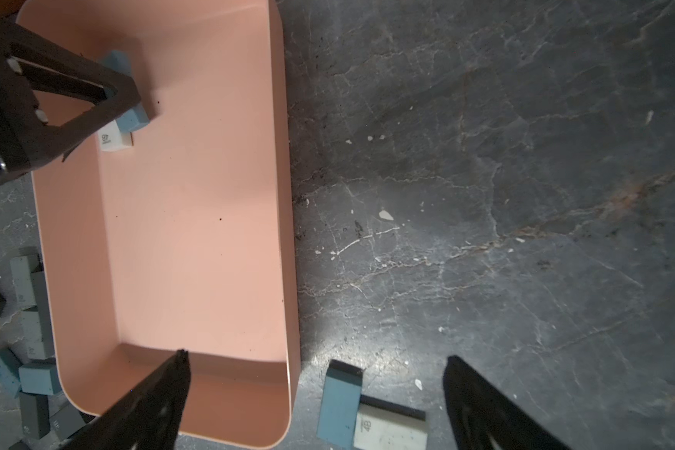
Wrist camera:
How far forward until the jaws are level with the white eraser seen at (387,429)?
3.3 centimetres

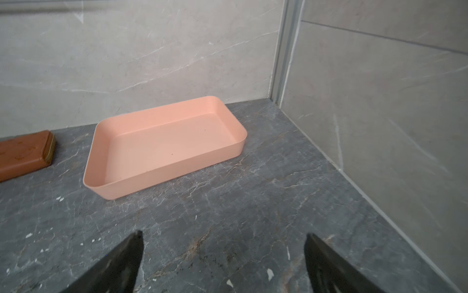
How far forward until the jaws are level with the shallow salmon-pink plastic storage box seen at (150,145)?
26.1 centimetres

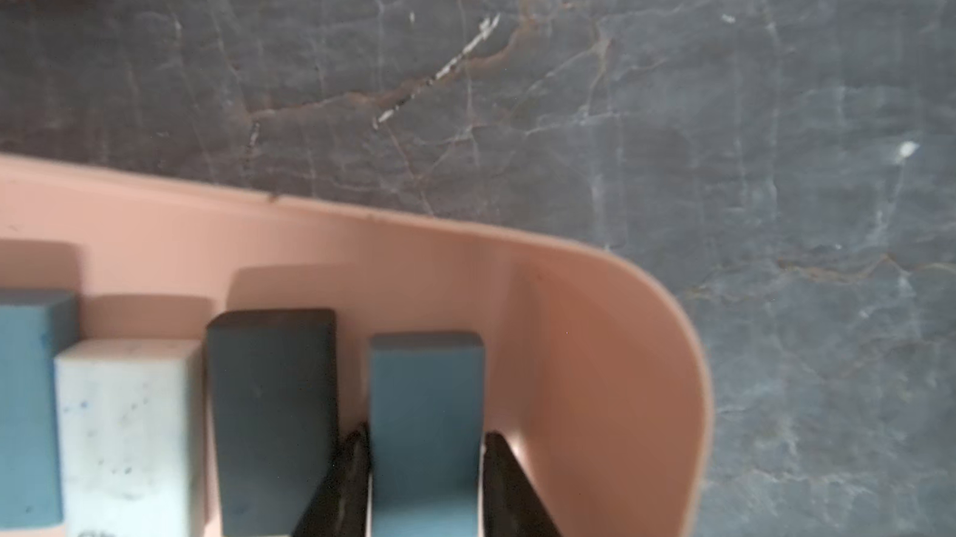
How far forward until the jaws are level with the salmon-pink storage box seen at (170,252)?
1.4 centimetres

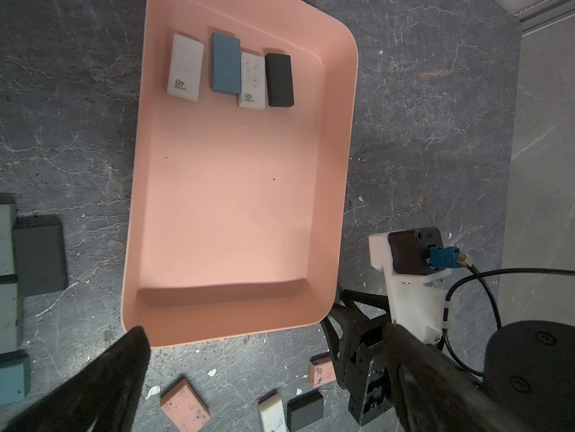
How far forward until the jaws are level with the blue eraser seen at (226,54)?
18.0 centimetres

